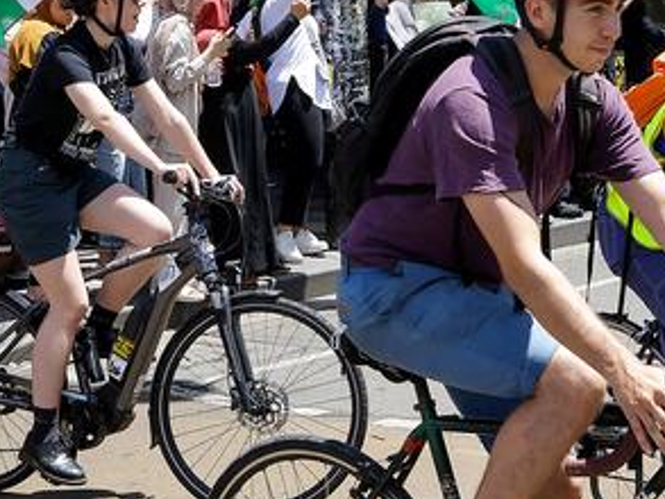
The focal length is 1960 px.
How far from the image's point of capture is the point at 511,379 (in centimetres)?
405

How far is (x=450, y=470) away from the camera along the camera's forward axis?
4333 mm

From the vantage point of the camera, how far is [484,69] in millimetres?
4130

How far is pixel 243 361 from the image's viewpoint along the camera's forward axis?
21.9 ft

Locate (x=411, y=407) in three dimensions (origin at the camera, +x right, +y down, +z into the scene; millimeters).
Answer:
(341, 681, 8512)

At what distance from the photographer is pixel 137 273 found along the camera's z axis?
22.6ft

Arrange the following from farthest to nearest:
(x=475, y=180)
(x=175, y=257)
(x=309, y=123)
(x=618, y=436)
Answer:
(x=309, y=123), (x=175, y=257), (x=618, y=436), (x=475, y=180)

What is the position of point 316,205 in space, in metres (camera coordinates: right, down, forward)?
(-0.12, -0.33, 14.76)

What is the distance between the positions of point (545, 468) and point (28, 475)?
11.3 feet

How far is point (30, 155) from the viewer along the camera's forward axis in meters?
6.78

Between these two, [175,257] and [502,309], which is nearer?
[502,309]

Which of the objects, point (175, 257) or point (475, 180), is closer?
point (475, 180)

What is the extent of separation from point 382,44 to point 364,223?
39.5 feet

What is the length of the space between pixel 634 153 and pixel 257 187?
683 cm

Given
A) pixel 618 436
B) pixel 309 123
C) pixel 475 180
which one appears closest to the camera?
pixel 475 180

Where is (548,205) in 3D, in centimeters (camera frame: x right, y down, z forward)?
(49, -10, 452)

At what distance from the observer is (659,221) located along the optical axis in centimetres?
435

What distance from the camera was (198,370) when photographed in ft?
22.6

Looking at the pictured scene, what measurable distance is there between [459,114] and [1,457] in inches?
145

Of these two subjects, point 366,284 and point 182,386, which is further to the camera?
point 182,386

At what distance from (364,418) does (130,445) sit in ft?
4.65

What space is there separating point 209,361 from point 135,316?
33 cm

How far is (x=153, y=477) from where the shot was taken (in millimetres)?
7349
